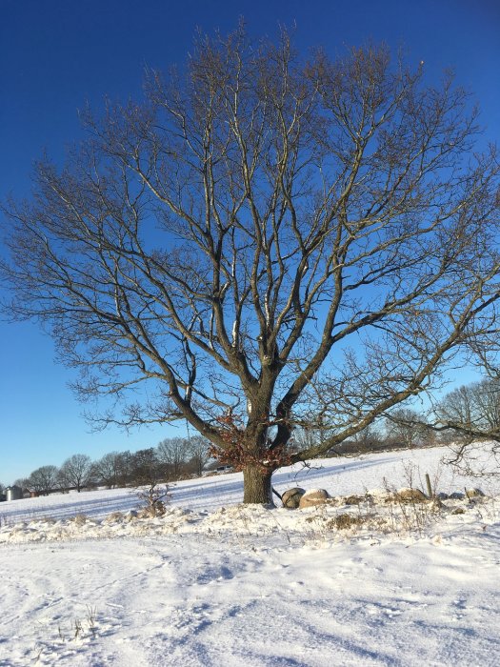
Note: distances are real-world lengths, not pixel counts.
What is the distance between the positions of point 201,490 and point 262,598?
31.4 metres

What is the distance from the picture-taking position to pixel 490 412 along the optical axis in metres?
8.58

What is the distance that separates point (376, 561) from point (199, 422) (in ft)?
22.8

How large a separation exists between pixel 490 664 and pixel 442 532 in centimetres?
343

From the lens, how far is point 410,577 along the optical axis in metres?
4.20

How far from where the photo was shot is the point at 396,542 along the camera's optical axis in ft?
17.9

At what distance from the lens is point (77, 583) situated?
521cm

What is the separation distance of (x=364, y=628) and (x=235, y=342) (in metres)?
8.02

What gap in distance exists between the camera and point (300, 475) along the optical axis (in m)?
42.9

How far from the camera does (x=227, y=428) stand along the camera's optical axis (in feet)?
35.2

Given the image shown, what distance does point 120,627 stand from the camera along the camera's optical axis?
3.61 metres

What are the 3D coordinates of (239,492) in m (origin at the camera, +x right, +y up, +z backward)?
(-0.57, -8.66, -29.06)

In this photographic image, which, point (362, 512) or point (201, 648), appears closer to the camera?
point (201, 648)

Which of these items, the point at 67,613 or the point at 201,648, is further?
the point at 67,613

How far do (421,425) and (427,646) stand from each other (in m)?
6.05

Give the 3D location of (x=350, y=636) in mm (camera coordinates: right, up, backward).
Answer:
(574, -1724, -3025)

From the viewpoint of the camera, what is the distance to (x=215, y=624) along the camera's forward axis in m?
3.46

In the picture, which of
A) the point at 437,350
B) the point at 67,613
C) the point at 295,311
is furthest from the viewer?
the point at 295,311

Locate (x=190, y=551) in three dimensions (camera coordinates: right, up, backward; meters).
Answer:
(-0.71, -2.61, -6.38)

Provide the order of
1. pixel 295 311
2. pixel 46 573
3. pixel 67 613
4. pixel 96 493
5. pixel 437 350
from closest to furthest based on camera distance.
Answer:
pixel 67 613
pixel 46 573
pixel 437 350
pixel 295 311
pixel 96 493

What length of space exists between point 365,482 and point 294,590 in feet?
89.5

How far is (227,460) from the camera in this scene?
10891 millimetres
